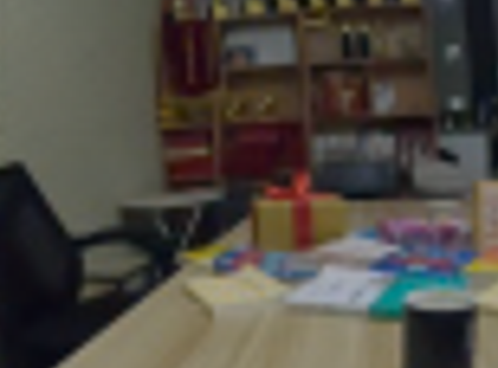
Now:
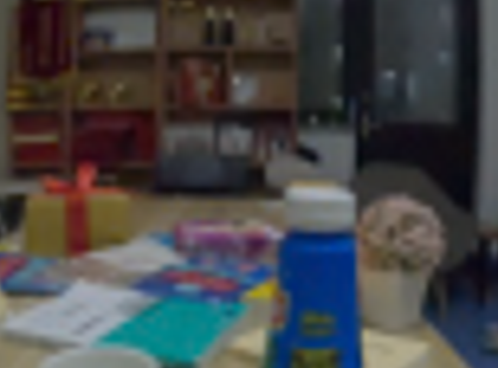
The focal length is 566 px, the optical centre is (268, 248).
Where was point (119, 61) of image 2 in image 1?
[264, 76]
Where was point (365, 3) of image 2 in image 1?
[486, 9]
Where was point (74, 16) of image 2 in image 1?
[216, 35]
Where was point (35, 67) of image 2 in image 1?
[183, 86]
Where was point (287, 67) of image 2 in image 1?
[422, 75]
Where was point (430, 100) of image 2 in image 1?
out of view
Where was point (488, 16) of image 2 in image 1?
out of view
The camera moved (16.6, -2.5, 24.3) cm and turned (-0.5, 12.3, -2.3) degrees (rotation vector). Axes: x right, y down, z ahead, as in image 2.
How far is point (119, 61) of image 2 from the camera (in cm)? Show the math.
Match in image 1: (264, 76)
Lens distortion: too large to triangulate
Depth by eye ≈ 333.2 cm
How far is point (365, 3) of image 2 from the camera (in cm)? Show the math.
Match in image 1: (486, 9)
Lens distortion: too large to triangulate
Depth by eye ≈ 342.9 cm
